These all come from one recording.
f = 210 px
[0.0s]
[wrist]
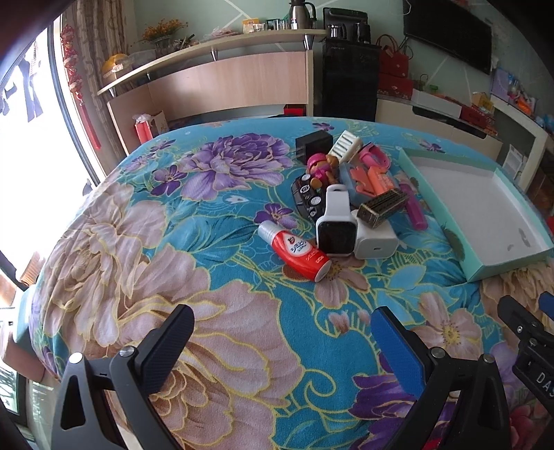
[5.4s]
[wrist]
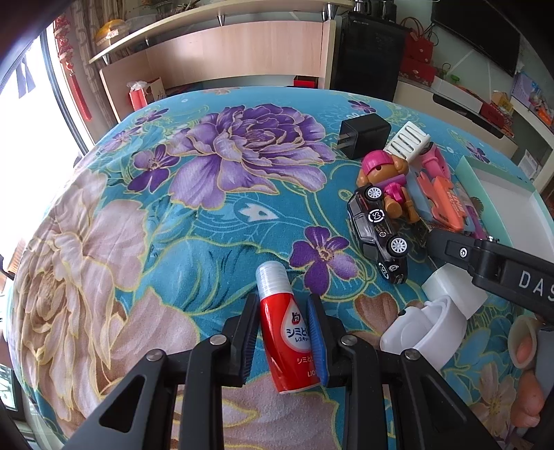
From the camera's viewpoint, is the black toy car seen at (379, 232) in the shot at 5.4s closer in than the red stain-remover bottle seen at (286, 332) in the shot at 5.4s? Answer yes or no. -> no
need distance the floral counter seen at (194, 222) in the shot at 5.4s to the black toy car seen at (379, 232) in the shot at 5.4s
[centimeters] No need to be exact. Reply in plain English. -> Roughly 13 centimeters in a straight line.
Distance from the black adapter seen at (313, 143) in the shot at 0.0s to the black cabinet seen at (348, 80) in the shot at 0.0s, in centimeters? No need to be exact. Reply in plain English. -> 109 centimeters
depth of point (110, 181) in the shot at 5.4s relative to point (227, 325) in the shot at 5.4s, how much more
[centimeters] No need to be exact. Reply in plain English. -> Point (110, 181) in the shot at 5.4s is farther by 9 centimeters.
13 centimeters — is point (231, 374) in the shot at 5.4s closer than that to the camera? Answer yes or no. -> yes
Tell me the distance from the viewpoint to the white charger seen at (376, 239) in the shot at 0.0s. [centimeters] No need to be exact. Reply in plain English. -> Depth: 17 centimeters.
